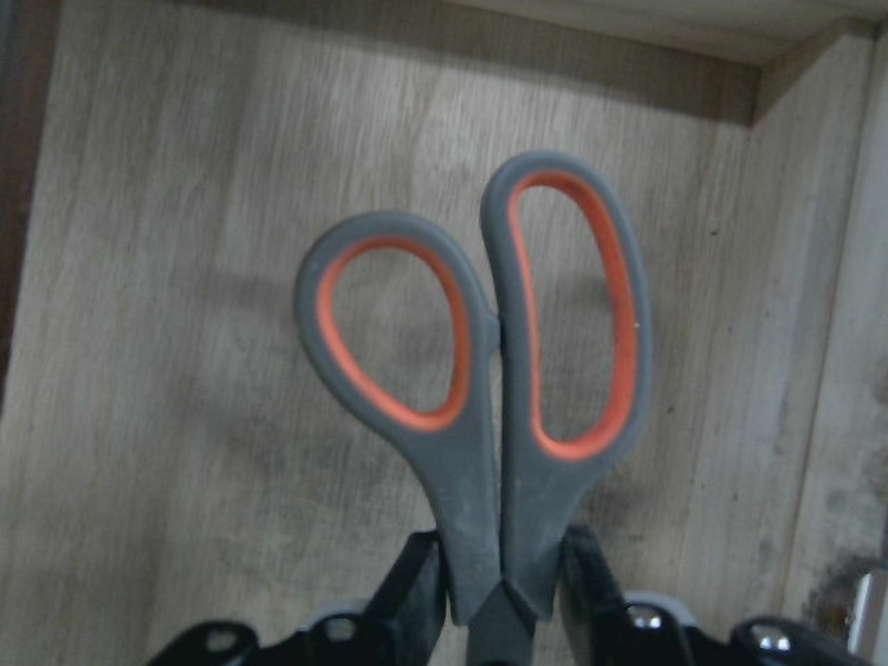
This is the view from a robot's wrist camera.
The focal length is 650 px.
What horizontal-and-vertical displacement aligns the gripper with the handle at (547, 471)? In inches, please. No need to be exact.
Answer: 0 right / 1 up
